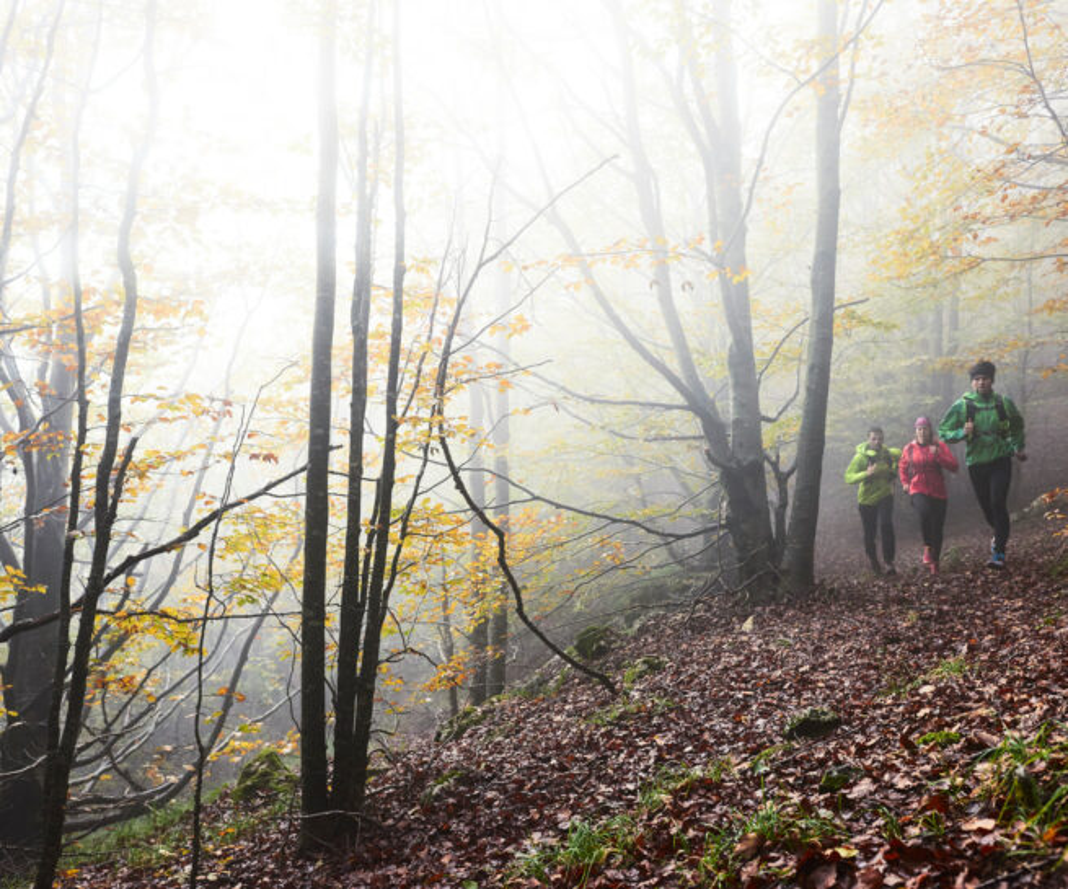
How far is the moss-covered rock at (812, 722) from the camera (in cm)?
416.4
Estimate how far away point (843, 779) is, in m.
3.16
